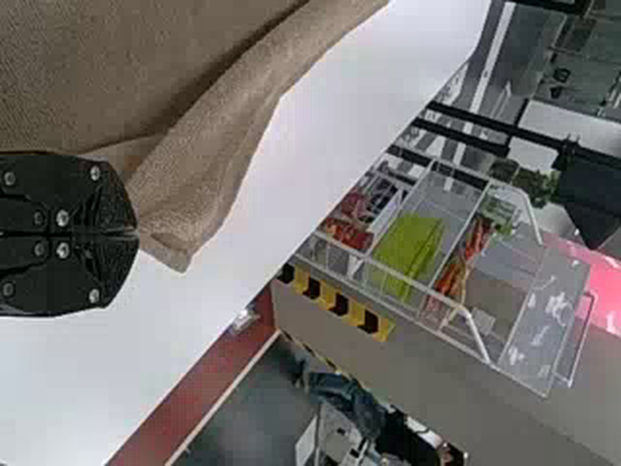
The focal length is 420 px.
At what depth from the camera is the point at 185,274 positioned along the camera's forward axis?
1.450 feet

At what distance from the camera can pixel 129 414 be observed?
464 mm

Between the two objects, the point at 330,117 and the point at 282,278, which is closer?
the point at 330,117

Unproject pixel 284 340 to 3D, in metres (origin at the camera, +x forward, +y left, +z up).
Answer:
(3.454, 0.222, -0.884)

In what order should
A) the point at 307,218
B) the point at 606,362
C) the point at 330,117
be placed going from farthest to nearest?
the point at 606,362, the point at 307,218, the point at 330,117

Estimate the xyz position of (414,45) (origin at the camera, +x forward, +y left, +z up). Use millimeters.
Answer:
(713, -171, 312)

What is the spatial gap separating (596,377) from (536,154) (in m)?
8.666

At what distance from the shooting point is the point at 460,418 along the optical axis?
7.772 feet

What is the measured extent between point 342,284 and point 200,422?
4.521 feet

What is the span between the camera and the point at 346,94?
578mm

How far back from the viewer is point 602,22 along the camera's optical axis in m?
9.015

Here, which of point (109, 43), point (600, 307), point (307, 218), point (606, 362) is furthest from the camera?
point (600, 307)

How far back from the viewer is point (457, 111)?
230.1 centimetres

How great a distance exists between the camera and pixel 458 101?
5.067m

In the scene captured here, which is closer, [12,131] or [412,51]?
[12,131]

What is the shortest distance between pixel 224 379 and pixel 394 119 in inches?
94.35

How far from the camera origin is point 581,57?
9.743 meters

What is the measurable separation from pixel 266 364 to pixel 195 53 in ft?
10.627

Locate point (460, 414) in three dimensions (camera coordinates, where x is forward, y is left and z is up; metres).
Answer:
(2.349, -0.811, -0.987)

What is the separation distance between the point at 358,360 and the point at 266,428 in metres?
2.018

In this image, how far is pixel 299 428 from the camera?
5552 mm

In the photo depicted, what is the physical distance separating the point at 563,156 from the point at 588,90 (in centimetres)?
1020.2

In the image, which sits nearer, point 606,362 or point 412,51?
point 412,51
